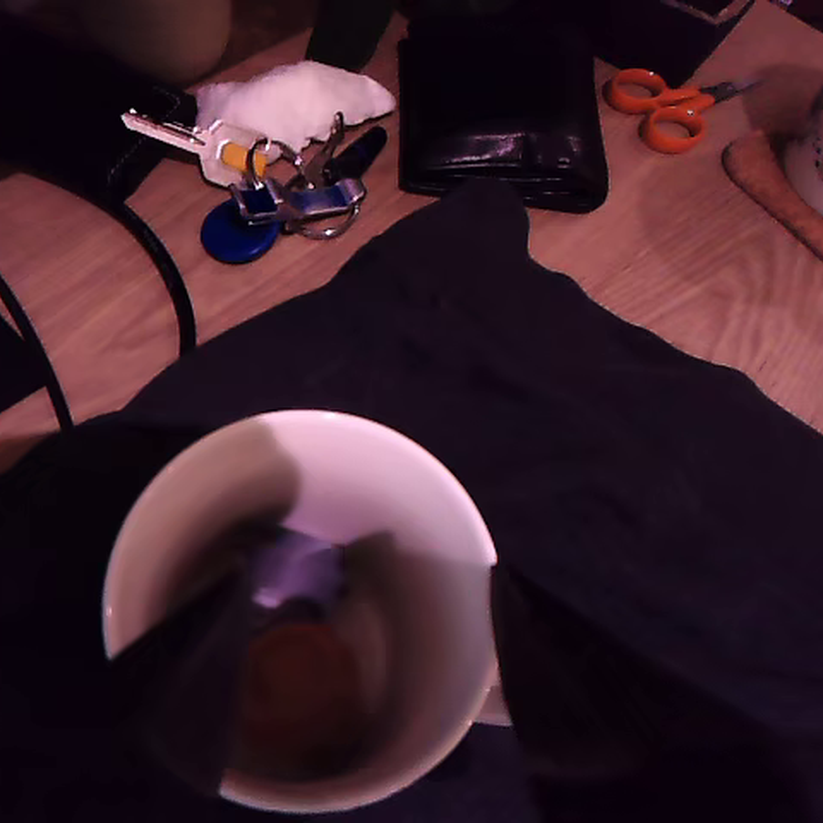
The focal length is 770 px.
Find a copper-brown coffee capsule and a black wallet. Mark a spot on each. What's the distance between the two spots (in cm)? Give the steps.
Copper-brown coffee capsule: at (295, 684), depth ≈ 21.6 cm
Black wallet: at (496, 102), depth ≈ 32.7 cm
Difference across the image ≈ 22.2 cm
Depth difference = 32.7 - 21.6 = 11.1 cm
Distance = √(difference across the image² + depth difference²) = √(22.2² + 11.1²) = 24.8 cm
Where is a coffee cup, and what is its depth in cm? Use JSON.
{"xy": [366, 472], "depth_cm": 18.3}
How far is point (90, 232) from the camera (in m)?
0.29
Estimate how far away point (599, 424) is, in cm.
24.3
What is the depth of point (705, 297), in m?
0.32
